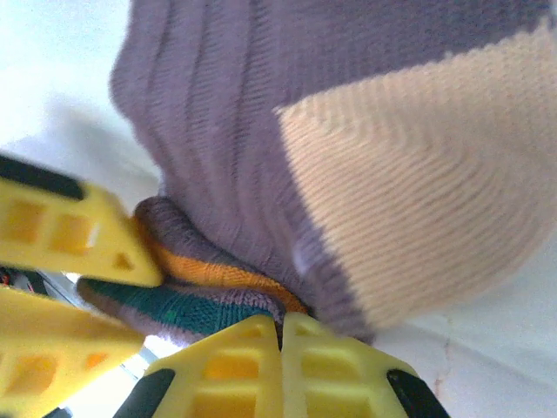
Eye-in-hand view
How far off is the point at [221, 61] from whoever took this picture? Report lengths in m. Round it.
Approx. 0.08m.
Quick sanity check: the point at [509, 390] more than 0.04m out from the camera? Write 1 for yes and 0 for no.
1
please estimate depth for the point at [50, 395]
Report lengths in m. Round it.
Approx. 0.09m.
